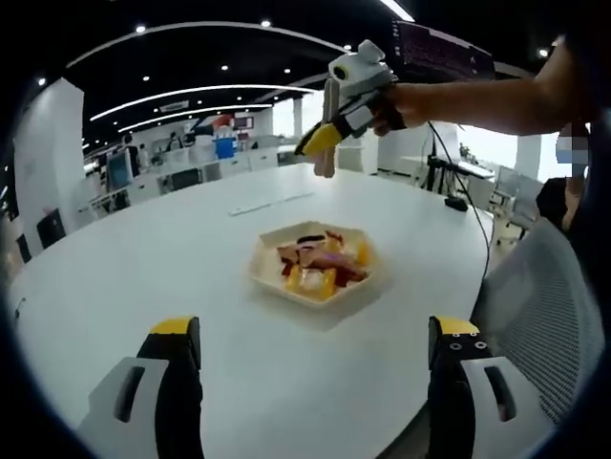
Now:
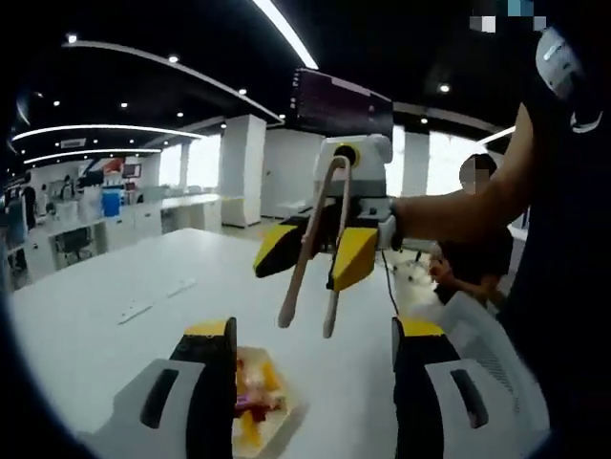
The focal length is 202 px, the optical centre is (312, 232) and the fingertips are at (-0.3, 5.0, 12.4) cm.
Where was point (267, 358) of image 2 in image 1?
[364, 238]
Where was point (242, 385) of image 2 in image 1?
[336, 251]
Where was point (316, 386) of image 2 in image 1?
[403, 273]
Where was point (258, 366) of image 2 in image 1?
[354, 243]
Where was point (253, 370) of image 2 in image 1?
[350, 245]
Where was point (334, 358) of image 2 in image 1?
[425, 258]
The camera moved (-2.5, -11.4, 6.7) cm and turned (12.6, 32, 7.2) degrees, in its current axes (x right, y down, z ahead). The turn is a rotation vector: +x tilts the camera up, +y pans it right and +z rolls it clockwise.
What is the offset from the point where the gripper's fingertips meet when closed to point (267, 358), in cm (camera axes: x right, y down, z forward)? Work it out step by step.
Match in image 1: (364, 238)
Lens distortion: too large to triangulate
Depth ≈ 27.9 cm
Right of the camera ≈ -7.4 cm
Down from the camera ≈ 20.5 cm
Offset = (right, down, depth) − fingertips = (-7.4, 20.5, 27.9) − (-0.3, 5.0, 12.4) = (-7.1, 15.5, 15.5) cm
Between the fingers? no
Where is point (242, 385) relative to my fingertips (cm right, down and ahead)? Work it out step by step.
Match in image 1: (336, 251)
Lens distortion: too large to triangulate
Depth ≈ 21.9 cm
Right of the camera ≈ -10.2 cm
Down from the camera ≈ 22.3 cm
Offset = (right, down, depth) − fingertips = (-10.2, 22.3, 21.9) − (-0.3, 5.0, 12.4) = (-9.9, 17.3, 9.5) cm
Between the fingers? no
